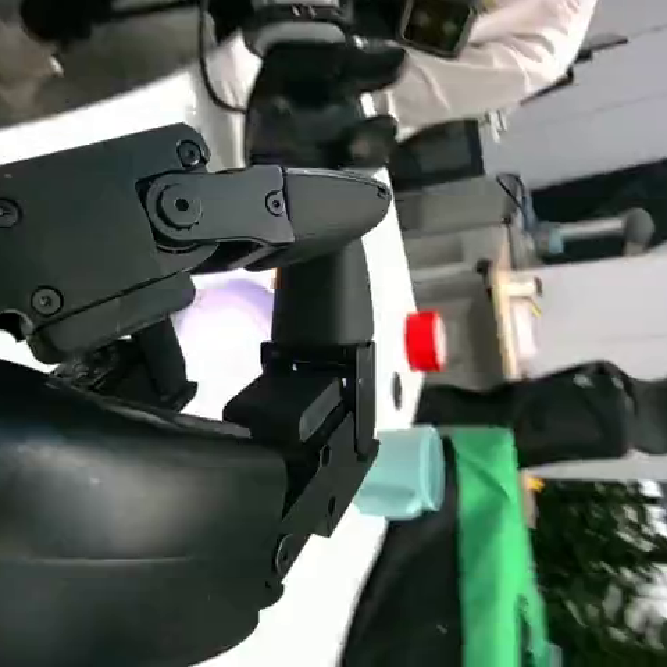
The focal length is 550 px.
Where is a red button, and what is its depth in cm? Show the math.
Location: (424, 341)
Endpoints: (422, 311), (428, 372)
Span in the image = √((428 - 422)² + (372 - 311)²) = 61 px
True span ≈ 9.3 cm
Depth = focal length × true span / span in the image = 550 × 9.3 / 61 = 83.9 cm
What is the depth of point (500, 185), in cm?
194.5
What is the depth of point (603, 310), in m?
1.86
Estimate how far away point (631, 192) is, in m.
2.28
